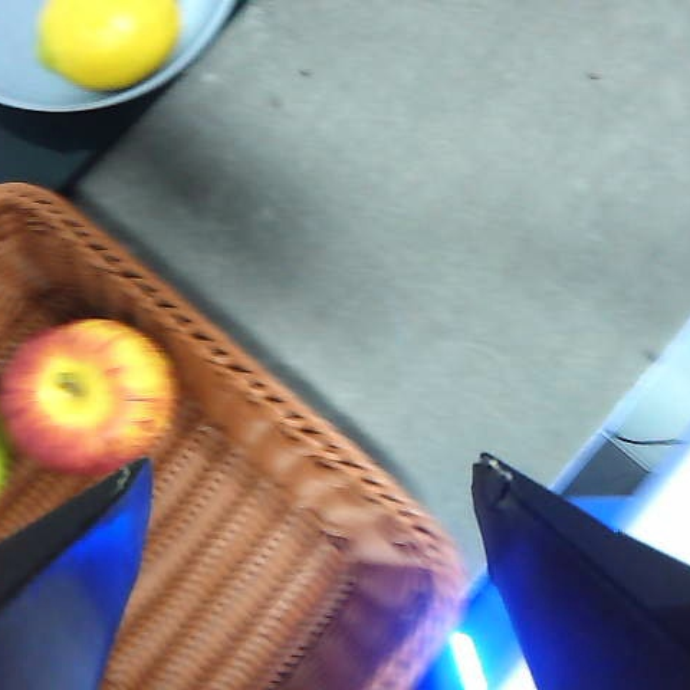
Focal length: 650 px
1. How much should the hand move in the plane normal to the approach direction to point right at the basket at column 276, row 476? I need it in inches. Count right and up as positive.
[-1, -4]
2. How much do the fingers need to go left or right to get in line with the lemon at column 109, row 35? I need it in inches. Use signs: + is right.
-4
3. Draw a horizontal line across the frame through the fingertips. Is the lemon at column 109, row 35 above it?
yes
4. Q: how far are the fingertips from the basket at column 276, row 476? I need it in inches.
8
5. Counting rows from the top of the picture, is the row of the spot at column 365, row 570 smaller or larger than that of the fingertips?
larger
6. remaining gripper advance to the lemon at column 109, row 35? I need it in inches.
10
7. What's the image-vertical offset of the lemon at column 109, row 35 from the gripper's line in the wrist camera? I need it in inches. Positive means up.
4
